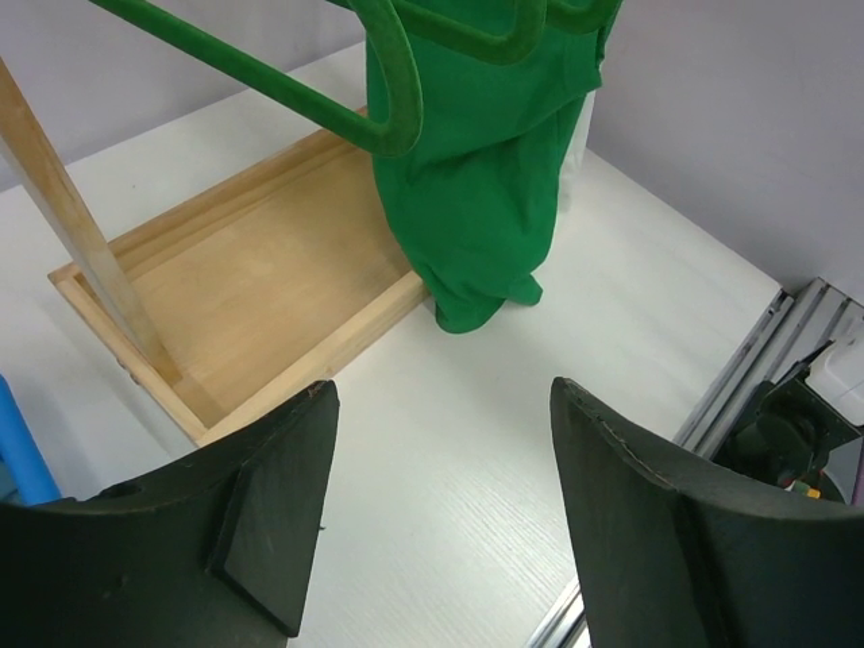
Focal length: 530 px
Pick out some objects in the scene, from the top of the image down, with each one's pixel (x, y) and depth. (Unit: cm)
- green plastic hanger: [524, 27]; 21.4 cm
- green plastic hanger: [385, 31]; 15.3 cm
- green cloth: [471, 207]; 53.6 cm
- wooden rack: [259, 286]; 56.0 cm
- blue plastic object: [20, 455]; 32.6 cm

